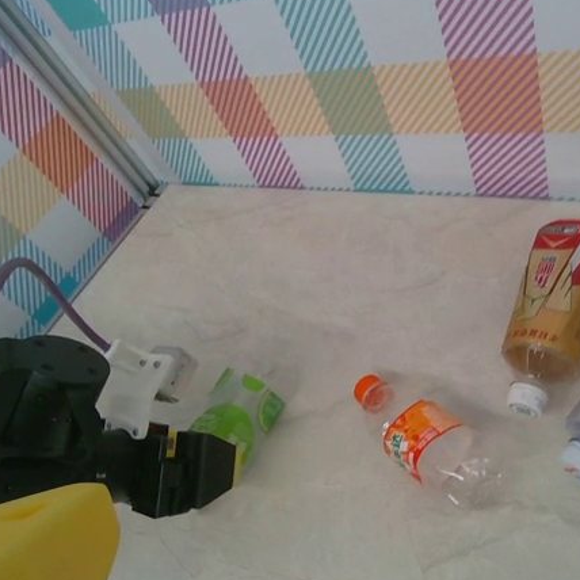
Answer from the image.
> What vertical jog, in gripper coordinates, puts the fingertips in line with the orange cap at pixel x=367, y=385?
Down: 20.6 cm
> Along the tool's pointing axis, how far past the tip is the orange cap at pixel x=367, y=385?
About 33.7 cm
